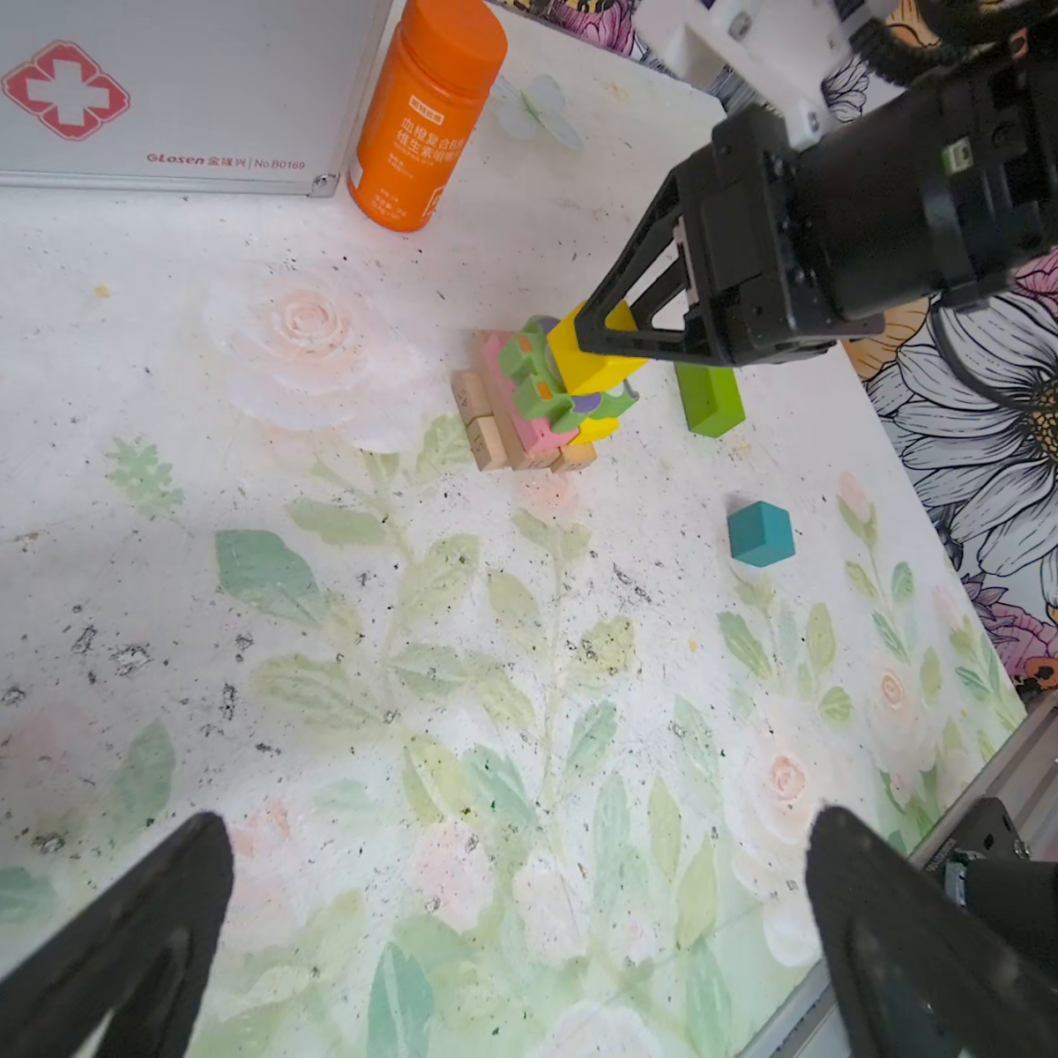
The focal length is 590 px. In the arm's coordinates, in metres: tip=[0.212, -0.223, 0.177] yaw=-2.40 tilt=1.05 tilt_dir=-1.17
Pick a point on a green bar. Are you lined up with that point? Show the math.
Green bar: at (709, 398)
Going straight down, the gripper lands at: (294, 854)
Error right in the image ≈ 0.237 m
Error up in the image ≈ 0.269 m
Image right, in the arm's axes = (cos(yaw), sin(yaw)) = (cos(-2.40), sin(-2.40)) = (-0.737, -0.675)
Image up, in the arm's axes = (-sin(yaw), cos(yaw)) = (0.675, -0.737)
Move = error right · image right + error up · image up = 0.237 · (-0.737, -0.675) + 0.269 · (0.675, -0.737) = (0.007, -0.358) m
Target = tip + move = (0.212, -0.223) + (0.007, -0.358) = (0.219, -0.581) m
Distance to move = √(0.007² + (-0.358)²) = 0.358 m
Lined up (within 0.02 m)? 0.358 ≥ 0.02, so no
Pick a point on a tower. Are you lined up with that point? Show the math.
Tower: at (546, 404)
Going straight down, the gripper lands at: (294, 854)
Error right in the image ≈ 0.075 m
Error up in the image ≈ 0.181 m
Image right, in the arm's axes = (cos(yaw), sin(yaw)) = (cos(-2.40), sin(-2.40)) = (-0.737, -0.675)
Image up, in the arm's axes = (-sin(yaw), cos(yaw)) = (0.675, -0.737)
Move = error right · image right + error up · image up = 0.075 · (-0.737, -0.675) + 0.181 · (0.675, -0.737) = (0.067, -0.184) m
Target = tip + move = (0.212, -0.223) + (0.067, -0.184) = (0.279, -0.407) m
Distance to move = √(0.067² + (-0.184)²) = 0.196 m
Lined up (within 0.02 m)? 0.196 ≥ 0.02, so no
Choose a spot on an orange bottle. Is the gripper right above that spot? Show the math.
Orange bottle: at (422, 120)
Going straight down, the gripper lands at: (294, 854)
Error right in the image ≈ -0.006 m (as if seen from straight overhead; perspective puts the point's pixel right of the landing spot)
Error up in the image ≈ 0.307 m
Image right, in the arm's axes = (cos(yaw), sin(yaw)) = (cos(-2.40), sin(-2.40)) = (-0.737, -0.675)
Image up, in the arm's axes = (-sin(yaw), cos(yaw)) = (0.675, -0.737)
Move = error right · image right + error up · image up = -0.006 · (-0.737, -0.675) + 0.307 · (0.675, -0.737) = (0.212, -0.222) m
Target = tip + move = (0.212, -0.223) + (0.212, -0.222) = (0.424, -0.445) m
Distance to move = √(0.212² + (-0.222)²) = 0.307 m
Lined up (within 0.02 m)? 0.307 ≥ 0.02, so no
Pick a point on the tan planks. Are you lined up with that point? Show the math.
Tan planks: at (481, 428)
Going straight down, the gripper lands at: (294, 854)
Error right in the image ≈ 0.061 m
Error up in the image ≈ 0.190 m
Image right, in the arm's axes = (cos(yaw), sin(yaw)) = (cos(-2.40), sin(-2.40)) = (-0.737, -0.675)
Image up, in the arm's axes = (-sin(yaw), cos(yaw)) = (0.675, -0.737)
Move = error right · image right + error up · image up = 0.061 · (-0.737, -0.675) + 0.190 · (0.675, -0.737) = (0.083, -0.181) m
Target = tip + move = (0.212, -0.223) + (0.083, -0.181) = (0.295, -0.404) m
Distance to move = √(0.083² + (-0.181)²) = 0.199 m
Lined up (within 0.02 m)? 0.199 ≥ 0.02, so no
